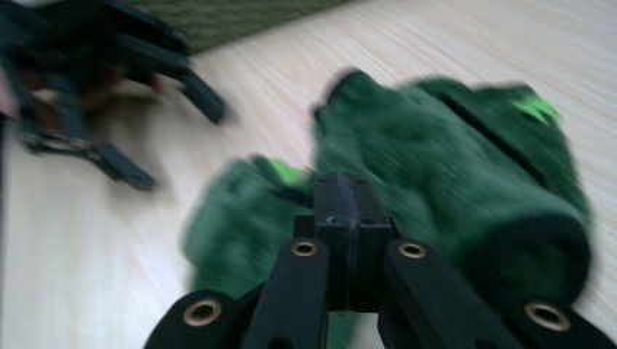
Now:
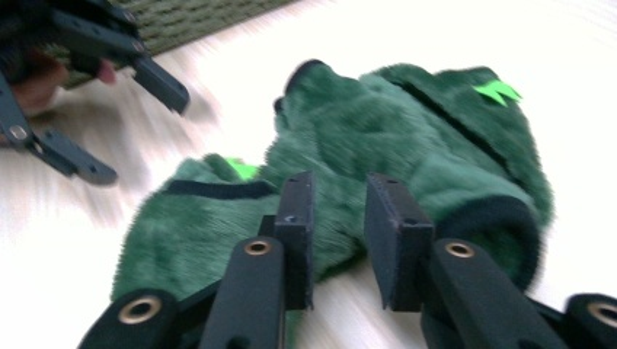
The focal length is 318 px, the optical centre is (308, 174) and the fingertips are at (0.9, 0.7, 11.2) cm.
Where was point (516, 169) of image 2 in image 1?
[554, 185]
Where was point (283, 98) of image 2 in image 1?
[323, 106]
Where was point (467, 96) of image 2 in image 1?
[507, 112]
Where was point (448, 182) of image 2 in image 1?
[497, 194]
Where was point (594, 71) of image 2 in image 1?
out of view
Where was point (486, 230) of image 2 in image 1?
[536, 244]
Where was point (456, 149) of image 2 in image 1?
[497, 162]
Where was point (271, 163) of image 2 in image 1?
[320, 168]
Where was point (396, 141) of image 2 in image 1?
[440, 151]
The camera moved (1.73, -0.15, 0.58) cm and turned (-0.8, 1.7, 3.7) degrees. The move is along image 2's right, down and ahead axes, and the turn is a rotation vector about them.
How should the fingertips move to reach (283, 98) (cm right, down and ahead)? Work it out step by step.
Same point in image 1: (323, 106)
Lens distortion: small
Without the rotation = (323, 106) rotated by (0.8, -1.7, -3.7) degrees = (309, 101)
Parallax in x = 309 - 283 = 26 px
Pixels from centre = 309 - 308 = 1 px
Depth = (focal length · move right - pixels from centre · move ahead) / parallax = (318 · 1.73 - 1 · 0.58) / 26 = (550.14 - 0.58) / 26 = 549.56 / 26 = 21.1 cm
Right of the camera = (x - centre x) · depth / focal length = (283 - 308) · 21.1 / 318 = -1.7 cm
Down from the camera = (y - centre y) · depth / focal length = (98 - 174) · 21.1 / 318 = -5.0 cm
From the fingertips = (right, down, depth) - fingertips = (-1.7, -5.0, 21.1) - (0.9, 0.7, 11.2) = (-2.6, -5.7, 9.9) cm
If I closed now, would that point be between the fingertips? no
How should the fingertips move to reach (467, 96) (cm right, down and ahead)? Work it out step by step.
Same point in image 1: (507, 112)
Lens distortion: small
Without the rotation = (507, 112) rotated by (0.8, -1.7, -3.7) degrees = (490, 96)
Parallax in x = 490 - 467 = 23 px
Pixels from centre = 490 - 308 = 182 px
Depth = (focal length · move right - pixels from centre · move ahead) / parallax = (318 · 1.73 - 182 · 0.58) / 23 = (550.14 - 105.56) / 23 = 444.58 / 23 = 19.3 cm
Right of the camera ≈ 9.8 cm
Down from the camera ≈ -4.8 cm
From the fingertips = (right, down, depth) - fingertips = (9.8, -4.8, 19.3) - (0.9, 0.7, 11.2) = (8.9, -5.5, 8.1) cm
If I closed now, would that point be between the fingertips? no
